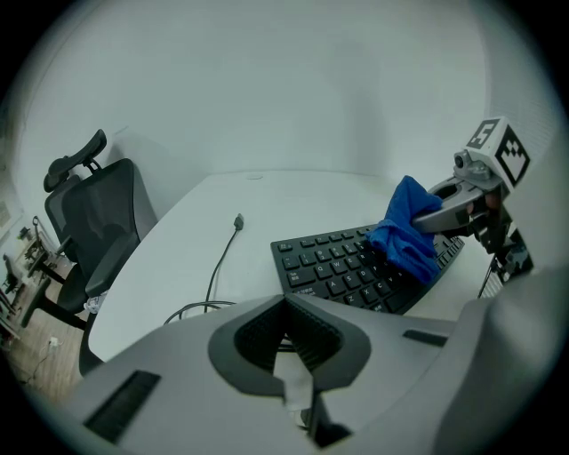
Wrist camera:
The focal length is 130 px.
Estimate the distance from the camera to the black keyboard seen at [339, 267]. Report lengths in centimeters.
13.2
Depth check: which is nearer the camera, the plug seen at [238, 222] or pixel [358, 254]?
pixel [358, 254]
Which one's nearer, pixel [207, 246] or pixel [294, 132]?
pixel [207, 246]
